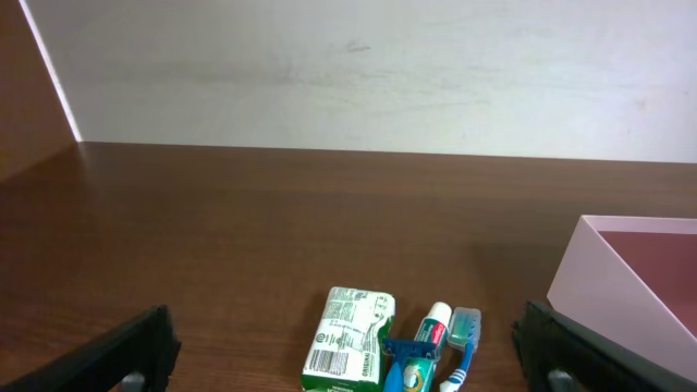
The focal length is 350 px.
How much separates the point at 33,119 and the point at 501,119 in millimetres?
757

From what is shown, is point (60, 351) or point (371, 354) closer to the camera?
point (371, 354)

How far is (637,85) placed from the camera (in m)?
0.540

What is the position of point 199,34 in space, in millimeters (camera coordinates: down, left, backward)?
(-252, 231, -543)

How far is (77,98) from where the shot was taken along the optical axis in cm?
61.1

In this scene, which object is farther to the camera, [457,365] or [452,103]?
[452,103]

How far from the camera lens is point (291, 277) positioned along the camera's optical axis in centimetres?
35.2

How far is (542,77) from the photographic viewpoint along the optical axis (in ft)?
1.786

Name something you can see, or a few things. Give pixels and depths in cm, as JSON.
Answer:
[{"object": "toothbrush", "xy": [461, 329], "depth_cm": 28.2}]

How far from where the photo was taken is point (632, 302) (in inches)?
9.07

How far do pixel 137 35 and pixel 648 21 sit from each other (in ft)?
2.488

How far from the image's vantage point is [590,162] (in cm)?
60.2

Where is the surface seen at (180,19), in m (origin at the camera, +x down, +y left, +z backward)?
(-0.271, 0.258, -0.534)

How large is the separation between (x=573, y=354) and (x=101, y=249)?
1.460ft

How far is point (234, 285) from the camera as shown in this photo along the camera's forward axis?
1.117 ft

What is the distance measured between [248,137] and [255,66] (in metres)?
0.124

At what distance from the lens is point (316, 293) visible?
334mm
